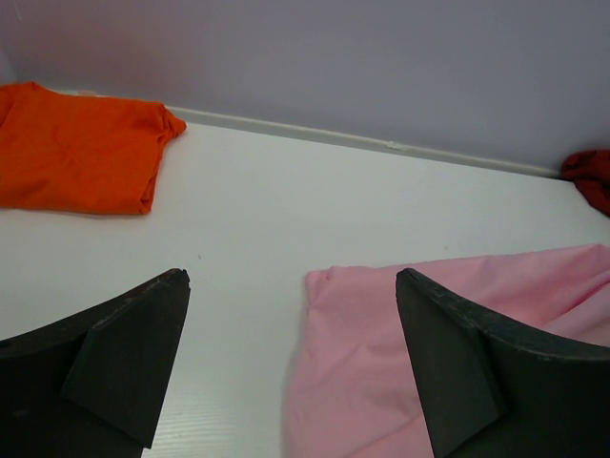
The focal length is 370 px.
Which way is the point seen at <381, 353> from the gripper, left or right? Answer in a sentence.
Pretty sure it's right.
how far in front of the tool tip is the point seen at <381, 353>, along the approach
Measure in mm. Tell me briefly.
Estimated 84 mm.
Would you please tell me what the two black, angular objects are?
They appear to be the fingers of the gripper.
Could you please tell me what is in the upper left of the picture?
A folded orange cloth.
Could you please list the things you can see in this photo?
I can see an orange cloth, a pink cloth, part of a dark red cloth, a white table and two black gripper fingers.
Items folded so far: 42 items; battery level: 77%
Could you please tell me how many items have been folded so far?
42 items
